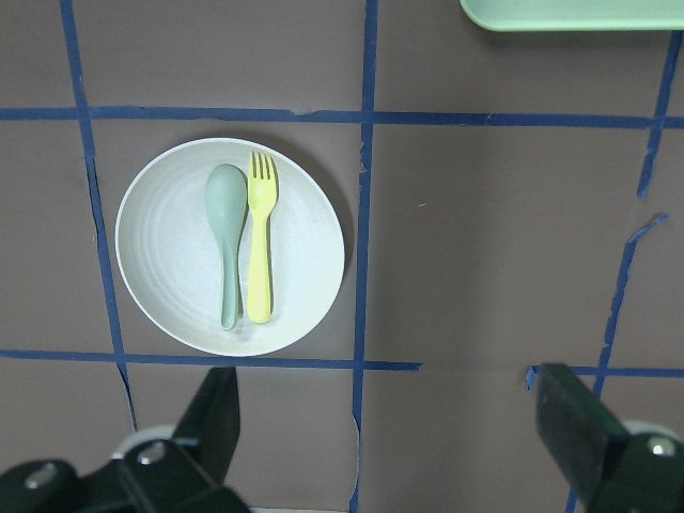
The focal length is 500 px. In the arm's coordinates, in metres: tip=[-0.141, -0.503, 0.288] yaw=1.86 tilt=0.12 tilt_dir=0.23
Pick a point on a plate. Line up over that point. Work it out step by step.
Plate: at (167, 251)
Spot straight below the gripper: (373, 192)
Offset right in the picture ≈ -0.185 m
Offset up in the picture ≈ -0.051 m
Picture right, in the arm's axes = (cos(yaw), sin(yaw)) = (cos(1.86), sin(1.86)) = (-0.285, 0.958)
Picture up, in the arm's axes = (-sin(yaw), cos(yaw)) = (-0.958, -0.285)
Move = offset right × picture right + offset up × picture up = -0.185 × (-0.285, 0.958) + (-0.051) × (-0.958, -0.285) = (0.102, -0.163) m
New position = tip + move = (-0.141, -0.503) + (0.102, -0.163) = (-0.039, -0.666) m
Distance to move = √(0.102² + (-0.163)²) = 0.192 m
Lined up before moving (within 0.02 m)? 0.192 ≥ 0.02, so no
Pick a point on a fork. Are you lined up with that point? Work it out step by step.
Fork: at (262, 182)
Spot straight below the gripper: (373, 192)
Offset right in the picture ≈ -0.093 m
Offset up in the picture ≈ 0.012 m
Picture right, in the arm's axes = (cos(yaw), sin(yaw)) = (cos(1.86), sin(1.86)) = (-0.285, 0.958)
Picture up, in the arm's axes = (-sin(yaw), cos(yaw)) = (-0.958, -0.285)
Move = offset right × picture right + offset up × picture up = -0.093 × (-0.285, 0.958) + 0.012 × (-0.958, -0.285) = (0.015, -0.093) m
New position = tip + move = (-0.141, -0.503) + (0.015, -0.093) = (-0.126, -0.596) m
Distance to move = √(0.015² + (-0.093)²) = 0.094 m
Lined up (within 0.02 m)? 0.094 ≥ 0.02, so no
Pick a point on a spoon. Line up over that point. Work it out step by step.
Spoon: at (227, 189)
Spot straight below the gripper: (373, 192)
Offset right in the picture ≈ -0.122 m
Offset up in the picture ≈ 0.007 m
Picture right, in the arm's axes = (cos(yaw), sin(yaw)) = (cos(1.86), sin(1.86)) = (-0.285, 0.958)
Picture up, in the arm's axes = (-sin(yaw), cos(yaw)) = (-0.958, -0.285)
Move = offset right × picture right + offset up × picture up = -0.122 × (-0.285, 0.958) + 0.007 × (-0.958, -0.285) = (0.028, -0.119) m
New position = tip + move = (-0.141, -0.503) + (0.028, -0.119) = (-0.113, -0.622) m
Distance to move = √(0.028² + (-0.119)²) = 0.122 m
Lined up before moving (within 0.02 m)? 0.122 ≥ 0.02, so no
